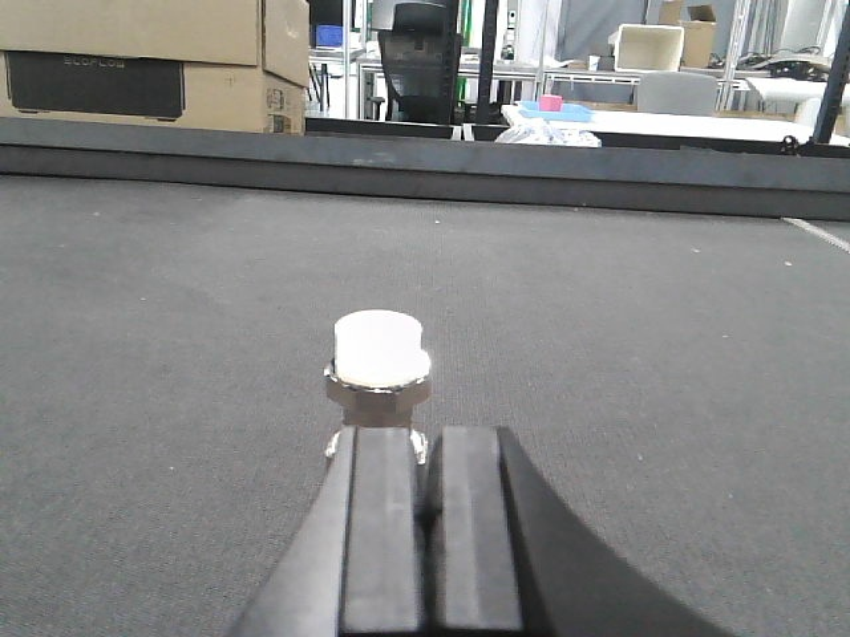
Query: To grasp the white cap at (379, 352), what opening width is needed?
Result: 37 millimetres
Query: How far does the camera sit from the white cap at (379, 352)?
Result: 279 millimetres
